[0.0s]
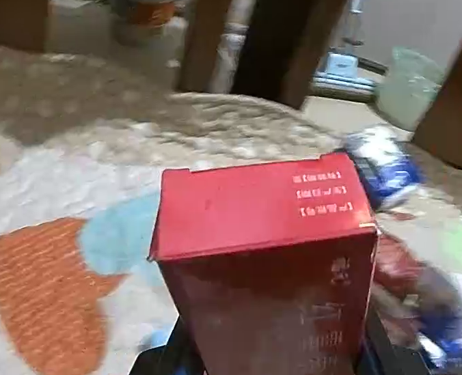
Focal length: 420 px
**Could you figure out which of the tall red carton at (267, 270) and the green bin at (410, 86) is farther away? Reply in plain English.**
The green bin.

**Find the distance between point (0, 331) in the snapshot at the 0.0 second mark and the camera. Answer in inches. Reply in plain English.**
8.4 inches, roughly.

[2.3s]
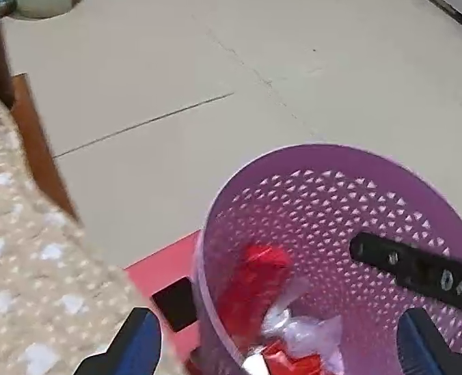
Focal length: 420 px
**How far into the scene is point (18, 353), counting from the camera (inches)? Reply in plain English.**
6.9 inches or so.

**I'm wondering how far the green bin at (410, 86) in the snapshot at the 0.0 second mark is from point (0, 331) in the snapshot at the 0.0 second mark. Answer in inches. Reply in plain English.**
52.8 inches

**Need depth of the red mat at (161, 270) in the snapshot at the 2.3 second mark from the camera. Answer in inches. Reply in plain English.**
Estimated at 19.9 inches.

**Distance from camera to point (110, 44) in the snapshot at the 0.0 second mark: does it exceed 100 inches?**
Nope.

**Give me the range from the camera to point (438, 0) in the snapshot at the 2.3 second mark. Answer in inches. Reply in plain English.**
Point (438, 0) in the snapshot at the 2.3 second mark sits about 65.1 inches away.

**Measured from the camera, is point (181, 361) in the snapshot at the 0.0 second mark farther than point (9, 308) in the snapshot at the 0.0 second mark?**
Nope.

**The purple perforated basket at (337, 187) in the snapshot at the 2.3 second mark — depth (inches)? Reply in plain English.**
It's roughly 13.8 inches from the lens.

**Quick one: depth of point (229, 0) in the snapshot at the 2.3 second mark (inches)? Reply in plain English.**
Depth: 51.1 inches.

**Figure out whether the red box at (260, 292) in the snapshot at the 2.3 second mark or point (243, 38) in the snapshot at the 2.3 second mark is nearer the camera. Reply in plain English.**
That would be the red box at (260, 292) in the snapshot at the 2.3 second mark.

